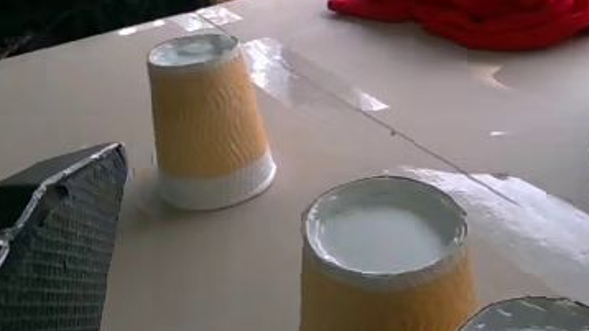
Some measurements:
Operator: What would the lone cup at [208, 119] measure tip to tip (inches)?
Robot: At full length, the lone cup at [208, 119] measures close to 4.0 inches.
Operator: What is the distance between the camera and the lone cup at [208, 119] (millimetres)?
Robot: The lone cup at [208, 119] has a depth from the camera of 355 millimetres.
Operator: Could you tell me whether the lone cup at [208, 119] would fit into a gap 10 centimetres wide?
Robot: yes
